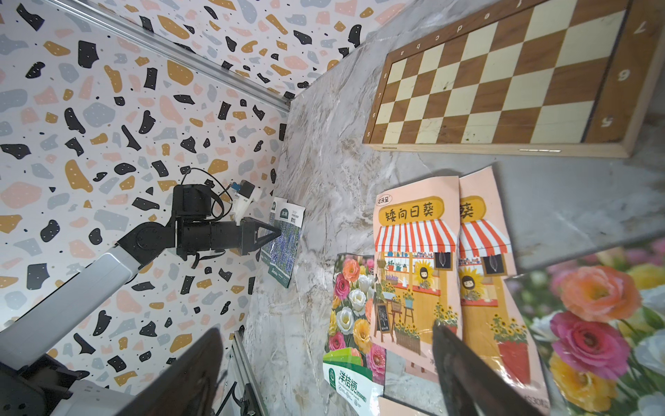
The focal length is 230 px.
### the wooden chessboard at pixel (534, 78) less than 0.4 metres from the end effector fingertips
yes

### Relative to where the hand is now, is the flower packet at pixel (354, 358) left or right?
right

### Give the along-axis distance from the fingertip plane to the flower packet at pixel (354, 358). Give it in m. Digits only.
0.126

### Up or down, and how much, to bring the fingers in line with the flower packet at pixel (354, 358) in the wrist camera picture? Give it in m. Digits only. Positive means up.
-0.213

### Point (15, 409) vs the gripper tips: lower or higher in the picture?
lower

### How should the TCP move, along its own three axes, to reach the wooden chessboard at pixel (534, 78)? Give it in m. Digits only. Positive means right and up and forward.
0.150, 0.090, 0.129

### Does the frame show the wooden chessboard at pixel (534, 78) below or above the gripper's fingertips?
above

